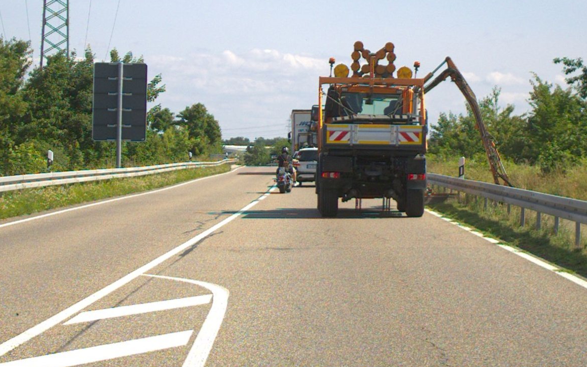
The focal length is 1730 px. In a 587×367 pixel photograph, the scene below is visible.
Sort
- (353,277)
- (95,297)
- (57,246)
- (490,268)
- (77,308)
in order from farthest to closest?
(57,246) → (490,268) → (353,277) → (95,297) → (77,308)

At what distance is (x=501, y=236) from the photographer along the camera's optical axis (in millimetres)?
28433

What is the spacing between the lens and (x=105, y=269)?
20654 mm

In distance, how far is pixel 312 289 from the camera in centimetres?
1803

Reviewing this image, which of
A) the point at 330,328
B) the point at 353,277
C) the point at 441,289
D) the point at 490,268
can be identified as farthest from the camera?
the point at 490,268

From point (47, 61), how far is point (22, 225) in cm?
4962

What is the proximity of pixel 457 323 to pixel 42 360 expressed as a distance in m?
4.20

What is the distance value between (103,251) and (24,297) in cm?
702

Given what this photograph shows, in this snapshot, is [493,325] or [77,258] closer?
[493,325]

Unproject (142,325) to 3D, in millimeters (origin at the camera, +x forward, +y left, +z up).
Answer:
(14340, 1256, -1173)

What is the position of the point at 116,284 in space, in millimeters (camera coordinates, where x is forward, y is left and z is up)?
(18482, 1888, -1078)

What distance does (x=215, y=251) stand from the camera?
24.3 meters

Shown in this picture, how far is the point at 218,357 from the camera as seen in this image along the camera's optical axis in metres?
12.2

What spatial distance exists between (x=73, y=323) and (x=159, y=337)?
3.85 ft

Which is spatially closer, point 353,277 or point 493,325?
point 493,325

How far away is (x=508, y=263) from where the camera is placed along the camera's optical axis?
22151 millimetres

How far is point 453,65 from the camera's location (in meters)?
42.0

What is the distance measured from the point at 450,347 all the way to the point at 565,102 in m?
59.6

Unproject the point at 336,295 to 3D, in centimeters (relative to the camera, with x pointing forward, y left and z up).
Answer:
(1745, -43, -112)

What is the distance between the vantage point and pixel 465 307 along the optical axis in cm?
1623

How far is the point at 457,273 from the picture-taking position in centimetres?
2062

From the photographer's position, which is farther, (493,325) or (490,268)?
(490,268)

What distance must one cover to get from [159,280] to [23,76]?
52.4 metres
